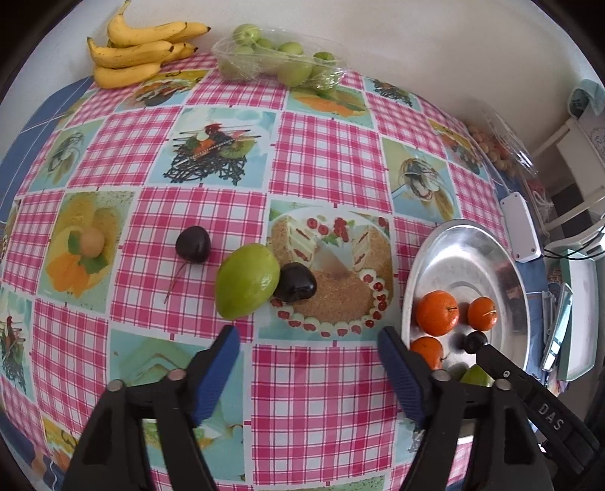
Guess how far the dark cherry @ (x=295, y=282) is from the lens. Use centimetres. 15.4 centimetres.
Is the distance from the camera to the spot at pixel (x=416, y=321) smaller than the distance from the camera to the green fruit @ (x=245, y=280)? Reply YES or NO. NO.
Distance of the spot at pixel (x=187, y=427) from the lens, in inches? 1.8 inches.
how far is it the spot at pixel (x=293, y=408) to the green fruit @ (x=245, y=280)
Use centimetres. 10.0 centimetres.
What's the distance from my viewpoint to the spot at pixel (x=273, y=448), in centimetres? 13.2 centimetres.
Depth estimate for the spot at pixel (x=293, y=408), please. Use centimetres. 14.6 centimetres.
